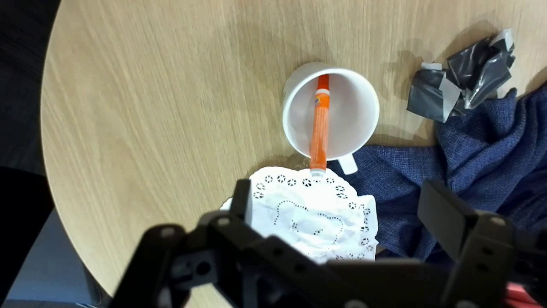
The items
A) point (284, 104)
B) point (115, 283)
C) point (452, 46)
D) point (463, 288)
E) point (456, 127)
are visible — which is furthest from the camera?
point (115, 283)

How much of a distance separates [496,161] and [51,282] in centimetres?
101.0

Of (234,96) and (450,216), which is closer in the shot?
(450,216)

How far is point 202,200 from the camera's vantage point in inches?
17.22

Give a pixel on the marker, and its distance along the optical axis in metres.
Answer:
(321, 124), 0.320 metres

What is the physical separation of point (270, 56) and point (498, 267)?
318mm

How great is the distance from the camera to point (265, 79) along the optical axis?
371 mm

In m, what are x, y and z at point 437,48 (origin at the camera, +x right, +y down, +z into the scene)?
(0.193, -0.128, 0.374)

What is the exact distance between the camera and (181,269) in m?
0.109

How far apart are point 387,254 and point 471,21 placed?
0.332 m

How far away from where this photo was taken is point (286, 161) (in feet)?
1.385

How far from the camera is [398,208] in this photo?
45.6 cm

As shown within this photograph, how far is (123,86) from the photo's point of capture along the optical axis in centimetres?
36.0

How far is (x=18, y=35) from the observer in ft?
3.281

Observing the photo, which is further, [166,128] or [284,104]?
[166,128]

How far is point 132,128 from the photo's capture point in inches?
15.06

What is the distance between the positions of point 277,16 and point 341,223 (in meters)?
0.284

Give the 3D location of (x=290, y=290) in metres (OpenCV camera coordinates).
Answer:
(0.004, 0.034, 0.078)
